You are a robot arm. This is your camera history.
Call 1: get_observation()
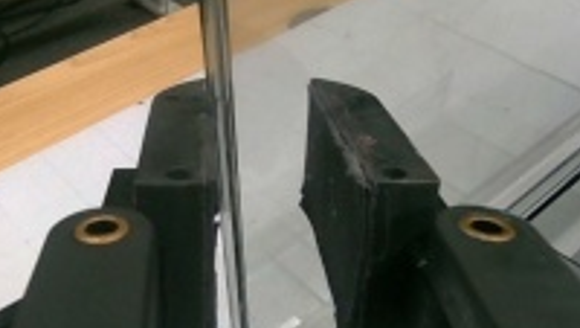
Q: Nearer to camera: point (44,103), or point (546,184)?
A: point (546,184)
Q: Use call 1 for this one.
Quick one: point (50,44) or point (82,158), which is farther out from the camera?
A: point (50,44)
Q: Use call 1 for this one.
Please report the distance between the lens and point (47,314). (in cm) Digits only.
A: 6.0
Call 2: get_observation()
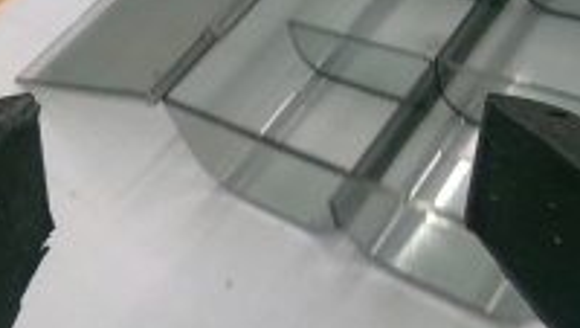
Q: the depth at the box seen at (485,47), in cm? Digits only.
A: 24.0
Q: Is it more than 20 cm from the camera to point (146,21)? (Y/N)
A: Y.
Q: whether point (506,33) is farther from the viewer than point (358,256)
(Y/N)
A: Y.
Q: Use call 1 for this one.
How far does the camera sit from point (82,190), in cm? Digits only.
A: 27.3
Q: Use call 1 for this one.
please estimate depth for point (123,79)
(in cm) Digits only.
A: 37.1
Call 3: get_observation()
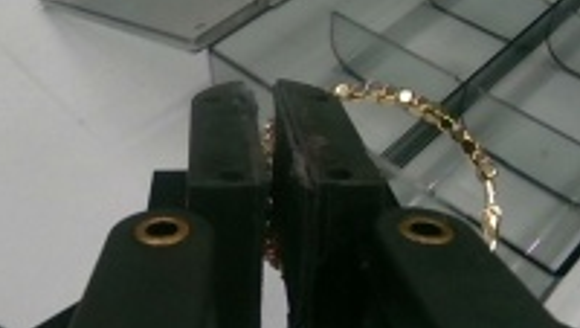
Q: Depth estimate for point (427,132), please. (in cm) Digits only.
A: 23.7
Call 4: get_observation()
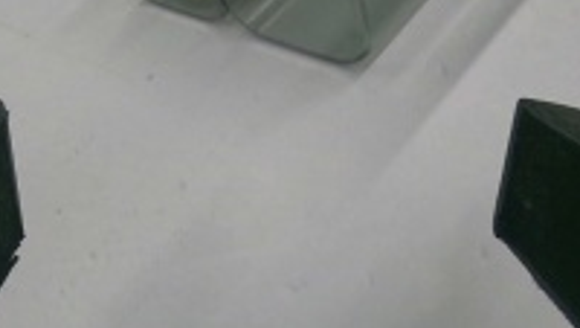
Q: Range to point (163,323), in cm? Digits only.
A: 15.7
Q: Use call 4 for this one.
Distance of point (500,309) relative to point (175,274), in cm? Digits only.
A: 8.1
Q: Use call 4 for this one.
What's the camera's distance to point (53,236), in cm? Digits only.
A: 18.6
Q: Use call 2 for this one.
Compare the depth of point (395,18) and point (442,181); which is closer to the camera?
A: point (442,181)
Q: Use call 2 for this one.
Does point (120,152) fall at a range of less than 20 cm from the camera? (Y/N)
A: N.
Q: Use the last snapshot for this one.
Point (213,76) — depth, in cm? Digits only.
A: 21.3
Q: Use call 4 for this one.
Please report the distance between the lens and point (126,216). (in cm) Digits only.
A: 18.4
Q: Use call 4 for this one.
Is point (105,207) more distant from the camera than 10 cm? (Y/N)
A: Y.
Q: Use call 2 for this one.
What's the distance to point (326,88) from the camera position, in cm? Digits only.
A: 24.3
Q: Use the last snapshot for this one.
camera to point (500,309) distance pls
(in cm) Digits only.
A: 14.0
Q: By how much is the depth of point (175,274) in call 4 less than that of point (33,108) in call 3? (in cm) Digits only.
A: 7.8
